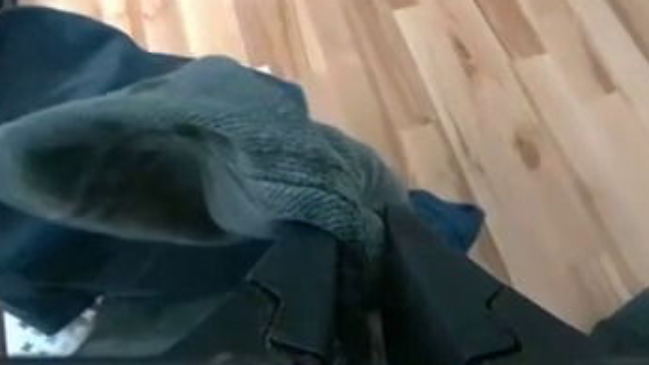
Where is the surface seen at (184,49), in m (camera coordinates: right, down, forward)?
(-0.152, -0.143, 0.641)

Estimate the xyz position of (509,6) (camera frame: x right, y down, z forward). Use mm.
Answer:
(199, -190, 646)

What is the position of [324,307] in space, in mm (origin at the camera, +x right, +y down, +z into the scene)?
(0, 14, 70)

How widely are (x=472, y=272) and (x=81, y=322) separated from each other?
0.330 m

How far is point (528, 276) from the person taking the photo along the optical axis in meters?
0.523

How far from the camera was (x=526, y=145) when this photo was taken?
1.886 feet

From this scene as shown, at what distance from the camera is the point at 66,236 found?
0.997ft

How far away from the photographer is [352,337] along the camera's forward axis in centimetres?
10.0

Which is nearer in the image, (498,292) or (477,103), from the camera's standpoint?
(498,292)

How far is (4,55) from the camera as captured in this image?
334 mm

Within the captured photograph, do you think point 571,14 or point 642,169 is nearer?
point 642,169

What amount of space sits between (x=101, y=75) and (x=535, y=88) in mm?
431

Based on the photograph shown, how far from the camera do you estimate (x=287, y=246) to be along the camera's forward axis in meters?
0.088

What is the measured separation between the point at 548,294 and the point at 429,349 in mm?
480

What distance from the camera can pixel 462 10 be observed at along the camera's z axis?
2.123 ft

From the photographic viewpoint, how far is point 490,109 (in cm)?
59.3

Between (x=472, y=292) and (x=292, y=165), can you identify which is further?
(x=292, y=165)

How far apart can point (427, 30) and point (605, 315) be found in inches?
12.67

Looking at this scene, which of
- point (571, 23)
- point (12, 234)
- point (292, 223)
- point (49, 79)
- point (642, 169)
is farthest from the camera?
point (571, 23)

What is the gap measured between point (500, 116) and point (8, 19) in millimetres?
434

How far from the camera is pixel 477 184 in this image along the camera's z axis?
560 millimetres

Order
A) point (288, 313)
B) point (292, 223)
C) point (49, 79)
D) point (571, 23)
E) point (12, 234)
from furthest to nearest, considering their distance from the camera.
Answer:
1. point (571, 23)
2. point (49, 79)
3. point (12, 234)
4. point (292, 223)
5. point (288, 313)

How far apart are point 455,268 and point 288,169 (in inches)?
1.41
